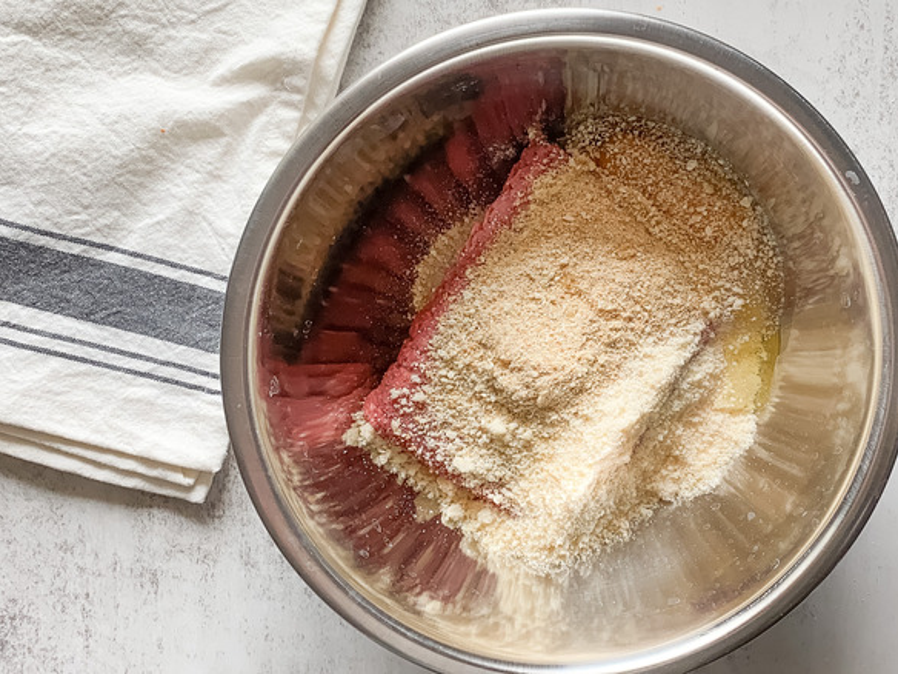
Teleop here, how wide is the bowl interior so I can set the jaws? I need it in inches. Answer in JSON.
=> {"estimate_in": 9.3}
